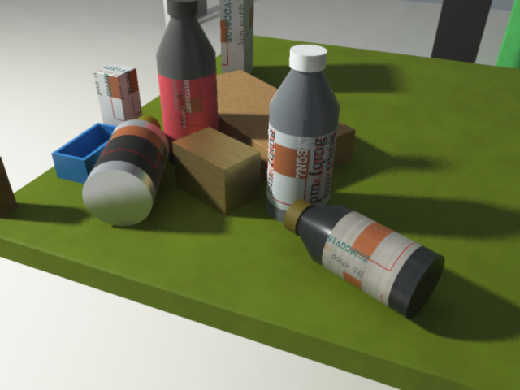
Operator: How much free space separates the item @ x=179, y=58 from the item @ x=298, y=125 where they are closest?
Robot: 3.6 in
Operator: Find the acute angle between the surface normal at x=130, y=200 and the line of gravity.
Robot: 90 degrees
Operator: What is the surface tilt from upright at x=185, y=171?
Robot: 0 degrees
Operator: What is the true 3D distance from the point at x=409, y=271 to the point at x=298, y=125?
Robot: 5.7 in
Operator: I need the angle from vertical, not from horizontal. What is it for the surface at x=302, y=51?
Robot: 88 degrees
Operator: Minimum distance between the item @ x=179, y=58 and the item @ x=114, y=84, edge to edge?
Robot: 1.9 in
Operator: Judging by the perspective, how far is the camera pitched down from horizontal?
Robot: 34 degrees
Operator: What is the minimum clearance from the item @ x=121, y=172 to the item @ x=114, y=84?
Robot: 0.7 in
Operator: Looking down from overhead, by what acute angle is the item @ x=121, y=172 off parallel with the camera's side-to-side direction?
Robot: 90 degrees
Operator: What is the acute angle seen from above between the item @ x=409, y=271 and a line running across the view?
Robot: 44 degrees
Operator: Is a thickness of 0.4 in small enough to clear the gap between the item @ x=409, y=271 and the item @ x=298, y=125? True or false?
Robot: false
